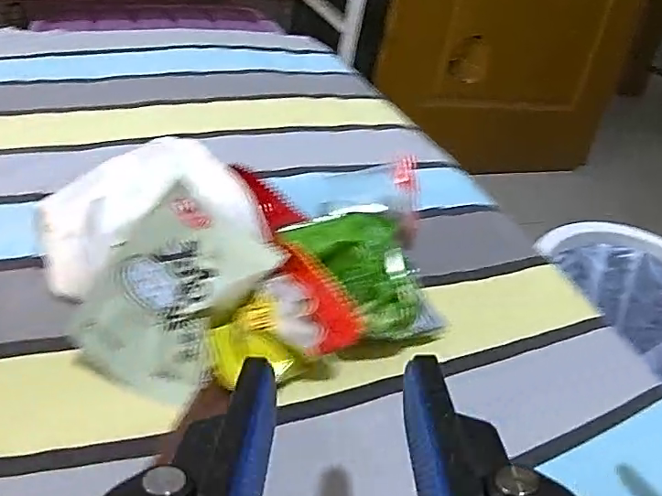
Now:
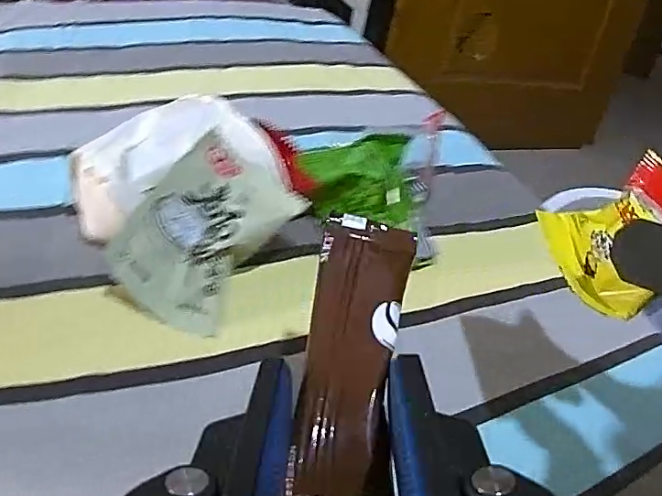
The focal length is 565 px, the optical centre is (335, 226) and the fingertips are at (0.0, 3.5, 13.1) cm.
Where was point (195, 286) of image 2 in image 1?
[168, 353]
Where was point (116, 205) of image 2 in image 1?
[84, 261]
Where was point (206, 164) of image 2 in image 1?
[175, 217]
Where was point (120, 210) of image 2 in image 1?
[88, 266]
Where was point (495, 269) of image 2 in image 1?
[489, 324]
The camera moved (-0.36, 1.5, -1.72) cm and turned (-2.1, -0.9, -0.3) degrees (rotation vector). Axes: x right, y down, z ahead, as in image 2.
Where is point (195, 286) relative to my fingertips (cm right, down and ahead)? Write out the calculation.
Match in image 1: (168, 353)
Lens distortion: too large to triangulate
Depth by eye ≈ 21.7 cm
Right of the camera ≈ -5.5 cm
Down from the camera ≈ 2.4 cm
From the fingertips = (right, down, depth) - fingertips = (-5.5, 2.4, 21.7) - (0.0, 3.5, 13.1) = (-5.5, -1.1, 8.6) cm
If I closed now, would that point be between the fingertips? no
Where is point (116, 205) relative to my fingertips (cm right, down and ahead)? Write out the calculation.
Match in image 1: (84, 261)
Lens distortion: too large to triangulate
Depth by eye ≈ 22.0 cm
Right of the camera ≈ -9.0 cm
Down from the camera ≈ -0.9 cm
From the fingertips = (right, down, depth) - fingertips = (-9.0, -0.9, 22.0) - (0.0, 3.5, 13.1) = (-9.0, -4.4, 8.9) cm
If I closed now, would that point be between the fingertips? no
